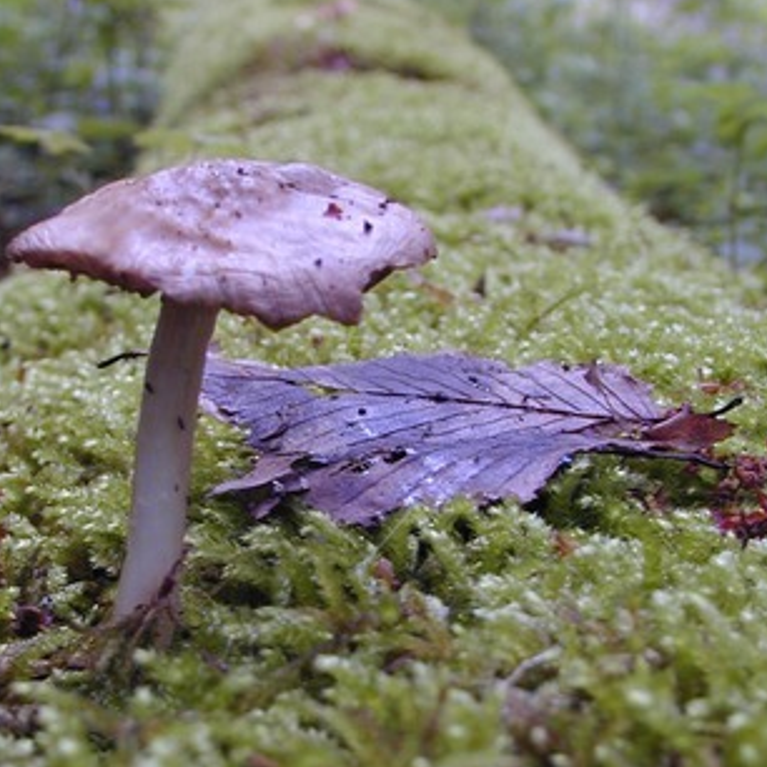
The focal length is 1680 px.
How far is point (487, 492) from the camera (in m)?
0.319
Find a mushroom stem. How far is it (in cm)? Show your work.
Pixel: (164, 462)
Opposite edges: (144, 612), (184, 307)
Size in the image = √((184 - 144)² + (612 - 307)²) = 308 px
Physical size ≈ 5.5 cm
Depth = focal length × physical size / size in the image = 1680 × 5.5 / 308 = 30.0 cm
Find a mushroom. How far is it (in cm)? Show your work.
Pixel: (199, 276)
Opposite edges: (114, 617), (284, 166)
Size in the image = √((284 - 114)² + (617 - 166)²) = 482 px
Physical size ≈ 7.9 cm
Depth = focal length × physical size / size in the image = 1680 × 7.9 / 482 = 27.5 cm
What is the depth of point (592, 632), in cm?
27.8
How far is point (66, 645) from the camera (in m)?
0.305
